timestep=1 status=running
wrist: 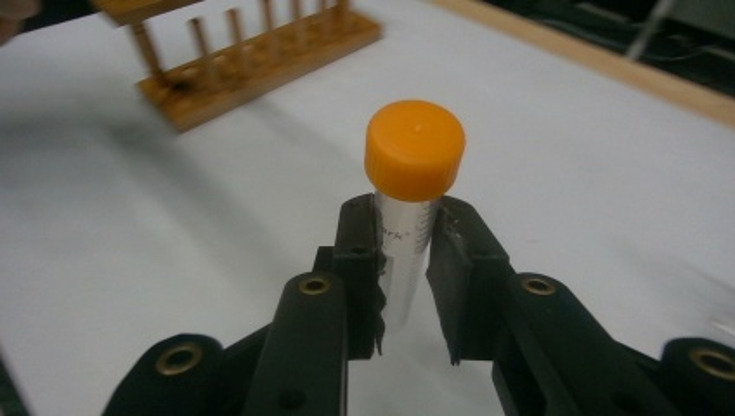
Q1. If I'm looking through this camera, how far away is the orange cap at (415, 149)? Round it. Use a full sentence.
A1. In this image, the depth of the orange cap at (415, 149) is roughly 6 cm.

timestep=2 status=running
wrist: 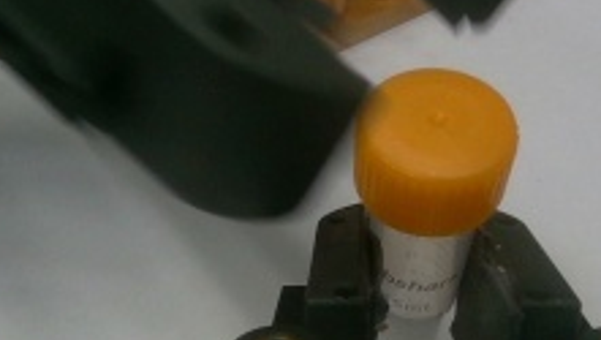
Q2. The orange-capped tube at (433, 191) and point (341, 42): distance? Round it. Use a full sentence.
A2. The orange-capped tube at (433, 191) and point (341, 42) are 27 cm apart.

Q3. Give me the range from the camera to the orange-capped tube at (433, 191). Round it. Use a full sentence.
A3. The distance between the lens and the orange-capped tube at (433, 191) is 6 cm.

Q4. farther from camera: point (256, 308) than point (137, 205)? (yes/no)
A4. No

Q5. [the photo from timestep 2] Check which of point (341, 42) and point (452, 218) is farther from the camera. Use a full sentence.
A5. Of point (341, 42) and point (452, 218), the more distant from the viewpoint is point (341, 42).

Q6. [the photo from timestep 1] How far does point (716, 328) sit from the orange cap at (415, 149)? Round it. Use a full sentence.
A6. The distance of the orange cap at (415, 149) from point (716, 328) is about 26 cm.

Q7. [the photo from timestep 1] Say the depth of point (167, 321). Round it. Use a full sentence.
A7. The camera is separated from point (167, 321) by 21 cm.

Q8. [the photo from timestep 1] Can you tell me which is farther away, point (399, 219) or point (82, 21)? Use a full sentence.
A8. Of point (399, 219) and point (82, 21), the one farther from the camera is point (82, 21).

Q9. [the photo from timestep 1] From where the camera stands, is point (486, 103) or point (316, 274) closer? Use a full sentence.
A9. Looking at point (486, 103) and point (316, 274), the camera sits closer to point (316, 274).

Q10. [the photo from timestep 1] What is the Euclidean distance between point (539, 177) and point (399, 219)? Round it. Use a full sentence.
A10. Point (539, 177) and point (399, 219) are 24 cm apart.

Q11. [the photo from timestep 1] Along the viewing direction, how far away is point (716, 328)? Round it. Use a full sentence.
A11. The estimated depth of point (716, 328) from the camera is 22 cm.

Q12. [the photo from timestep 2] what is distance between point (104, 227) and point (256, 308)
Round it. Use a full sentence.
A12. In the real scene, point (104, 227) and point (256, 308) are separated by 8 cm, point to point.

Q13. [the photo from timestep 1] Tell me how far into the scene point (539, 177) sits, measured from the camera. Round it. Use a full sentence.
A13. The scene depth at point (539, 177) is 29 cm.

